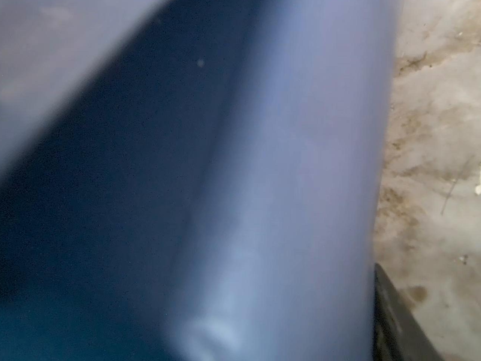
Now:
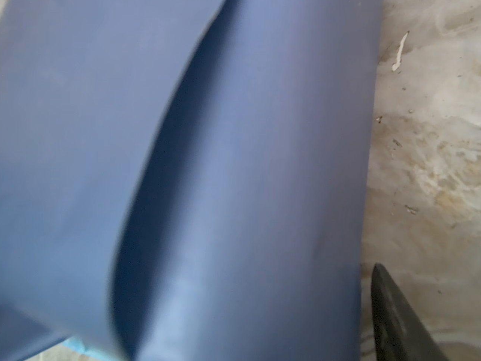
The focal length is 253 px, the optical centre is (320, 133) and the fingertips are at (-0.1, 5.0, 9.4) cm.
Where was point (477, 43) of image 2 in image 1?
out of view
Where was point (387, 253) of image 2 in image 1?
out of view
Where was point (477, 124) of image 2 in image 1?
out of view
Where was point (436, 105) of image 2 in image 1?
out of view
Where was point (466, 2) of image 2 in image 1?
out of view
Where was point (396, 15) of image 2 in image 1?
[474, 121]
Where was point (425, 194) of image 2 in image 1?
out of view
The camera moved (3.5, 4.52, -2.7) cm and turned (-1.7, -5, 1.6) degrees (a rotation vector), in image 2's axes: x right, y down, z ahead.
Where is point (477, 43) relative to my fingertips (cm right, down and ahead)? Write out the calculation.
Match in image 1: out of view, so can't triangulate
Depth ≈ 10.9 cm
Right of the camera ≈ 6.8 cm
Down from the camera ≈ -3.7 cm
Offset = (right, down, depth) - fingertips = (6.8, -3.7, 10.9) - (-0.1, 5.0, 9.4) = (6.9, -8.7, 1.5) cm
Is that point where the fingertips would close? no
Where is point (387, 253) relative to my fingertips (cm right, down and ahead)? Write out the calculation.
Match in image 1: out of view, so can't triangulate
Depth ≈ 10.2 cm
Right of the camera ≈ 2.7 cm
Down from the camera ≈ 4.5 cm
Offset = (right, down, depth) - fingertips = (2.7, 4.5, 10.2) - (-0.1, 5.0, 9.4) = (2.8, -0.5, 0.8) cm
Is that point where the fingertips would close? maybe
